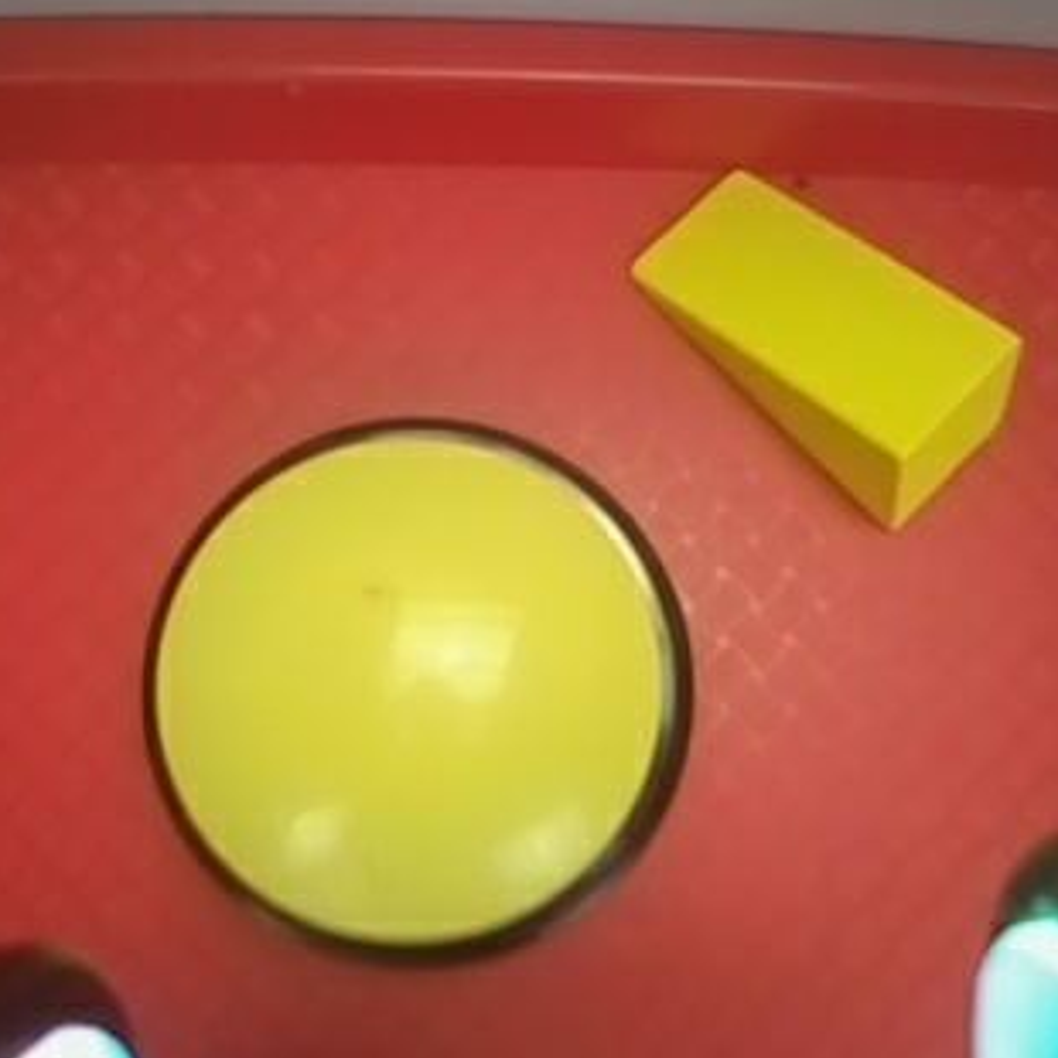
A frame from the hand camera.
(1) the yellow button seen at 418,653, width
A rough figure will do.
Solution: 7 cm.
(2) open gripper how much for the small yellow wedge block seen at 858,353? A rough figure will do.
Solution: 3 cm.
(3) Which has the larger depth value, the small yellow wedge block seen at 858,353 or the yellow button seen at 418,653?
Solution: The small yellow wedge block.
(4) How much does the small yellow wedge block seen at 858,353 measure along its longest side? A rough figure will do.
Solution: 6 cm.
